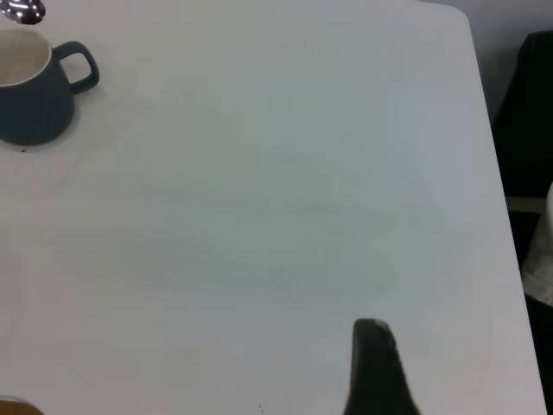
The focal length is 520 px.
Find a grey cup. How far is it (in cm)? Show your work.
Pixel: (34, 108)
Opposite edges: (50, 44), (50, 140)
Span in the image = 140 - 44 = 96 px
True span ~ 9.8 cm
Distance from the camera = focal length * true span / span in the image = 520 * 9.8 / 96 = 53.1 cm
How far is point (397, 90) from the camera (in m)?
0.628
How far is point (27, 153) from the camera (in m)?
0.536
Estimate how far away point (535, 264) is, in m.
0.766
